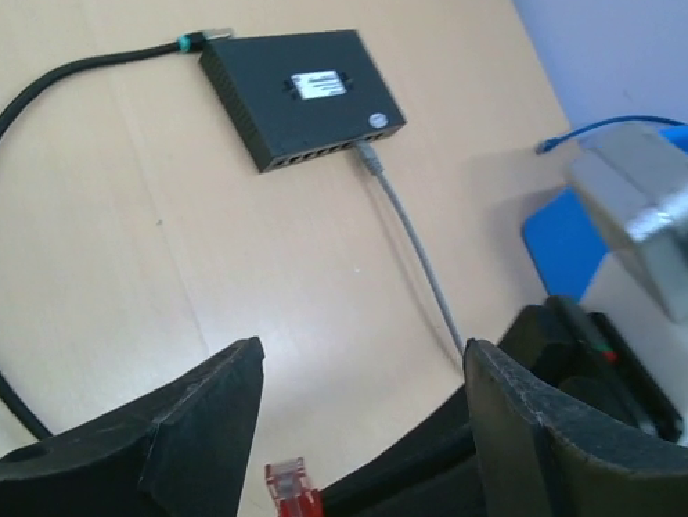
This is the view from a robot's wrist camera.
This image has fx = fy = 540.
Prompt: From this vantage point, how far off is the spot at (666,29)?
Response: 65.0 centimetres

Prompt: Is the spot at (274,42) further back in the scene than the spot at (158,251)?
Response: yep

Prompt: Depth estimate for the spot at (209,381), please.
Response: 11.0 centimetres

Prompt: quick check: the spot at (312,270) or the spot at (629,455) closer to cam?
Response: the spot at (629,455)

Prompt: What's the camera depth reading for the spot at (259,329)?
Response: 37.5 centimetres

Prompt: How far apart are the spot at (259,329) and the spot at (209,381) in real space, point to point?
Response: 26.8 centimetres

